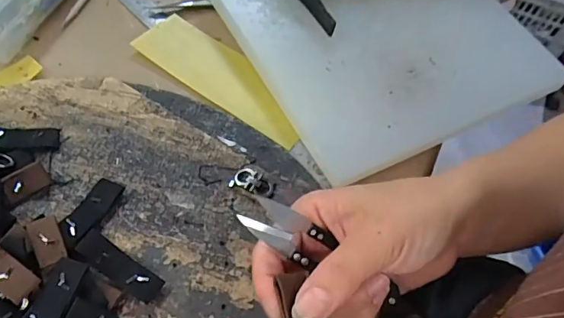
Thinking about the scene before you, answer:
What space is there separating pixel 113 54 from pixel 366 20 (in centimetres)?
24.2

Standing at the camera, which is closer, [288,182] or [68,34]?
[288,182]

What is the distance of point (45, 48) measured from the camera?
0.45 metres

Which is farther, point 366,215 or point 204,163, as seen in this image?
point 204,163

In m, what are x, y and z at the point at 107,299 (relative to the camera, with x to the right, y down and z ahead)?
(-0.111, 0.089, 0.297)

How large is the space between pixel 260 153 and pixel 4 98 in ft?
0.71

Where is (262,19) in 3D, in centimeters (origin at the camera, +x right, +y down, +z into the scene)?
(-1.8, -13.0, 46.0)

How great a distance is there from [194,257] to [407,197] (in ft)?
0.49

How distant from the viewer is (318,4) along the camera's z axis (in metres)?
0.45

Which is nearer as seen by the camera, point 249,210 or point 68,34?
point 249,210

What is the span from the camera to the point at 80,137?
0.38m

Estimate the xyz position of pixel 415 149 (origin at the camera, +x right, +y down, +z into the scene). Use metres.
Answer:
(0.111, -0.008, 0.414)

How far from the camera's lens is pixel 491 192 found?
27.6cm

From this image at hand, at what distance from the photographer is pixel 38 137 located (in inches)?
14.12

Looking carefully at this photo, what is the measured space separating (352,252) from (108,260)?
16.9 cm

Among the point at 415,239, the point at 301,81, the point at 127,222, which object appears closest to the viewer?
the point at 415,239

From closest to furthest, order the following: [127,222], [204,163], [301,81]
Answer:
[127,222] → [204,163] → [301,81]

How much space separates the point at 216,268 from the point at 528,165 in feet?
0.70

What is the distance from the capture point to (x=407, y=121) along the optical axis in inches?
16.25

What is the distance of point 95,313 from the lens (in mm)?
280

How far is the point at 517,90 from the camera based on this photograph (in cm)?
45.2

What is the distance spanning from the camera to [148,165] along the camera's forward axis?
0.37 meters

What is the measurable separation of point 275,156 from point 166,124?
0.303ft
